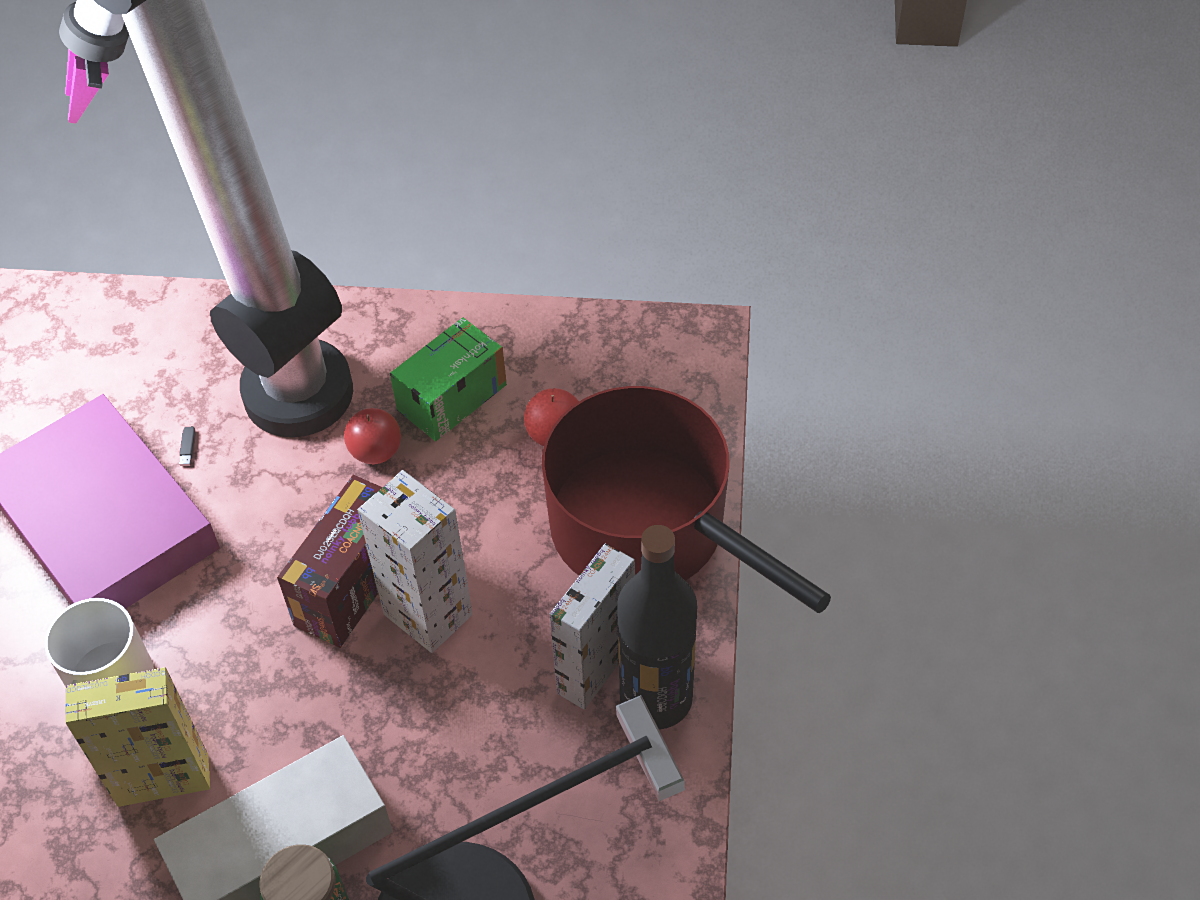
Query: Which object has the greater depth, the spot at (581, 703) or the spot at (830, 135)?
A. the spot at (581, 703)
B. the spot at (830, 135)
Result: B. the spot at (830, 135)
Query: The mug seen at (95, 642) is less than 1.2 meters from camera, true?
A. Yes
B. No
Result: B. No
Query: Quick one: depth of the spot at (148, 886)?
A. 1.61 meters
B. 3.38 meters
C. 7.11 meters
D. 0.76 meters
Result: A. 1.61 meters
